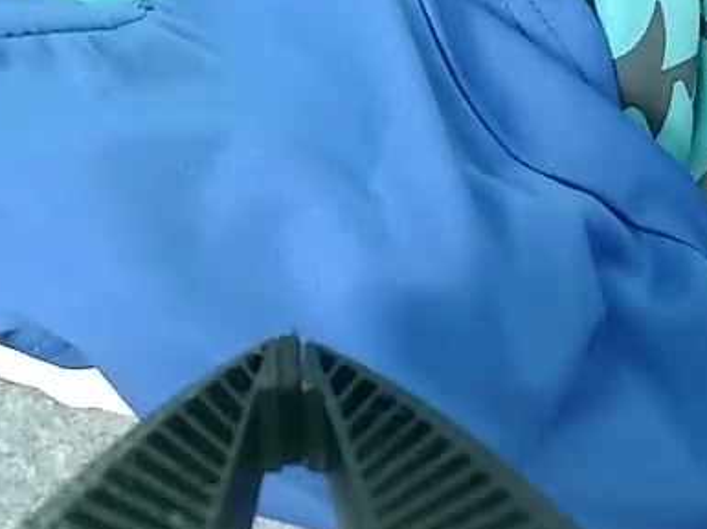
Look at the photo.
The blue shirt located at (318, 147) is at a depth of 178 mm.
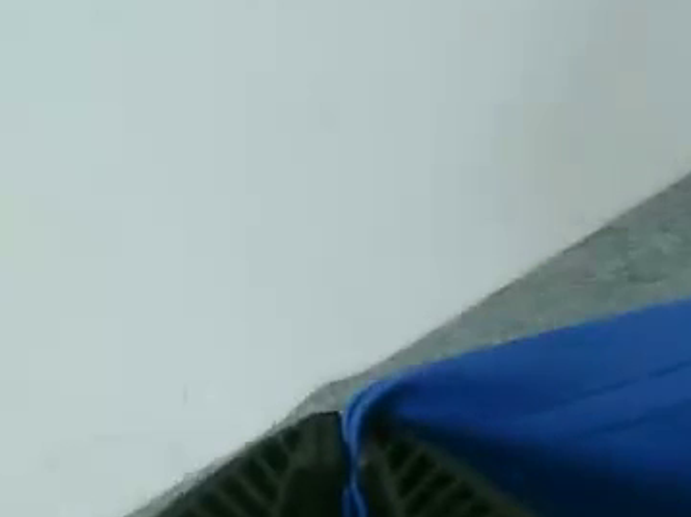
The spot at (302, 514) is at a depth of 115 mm.
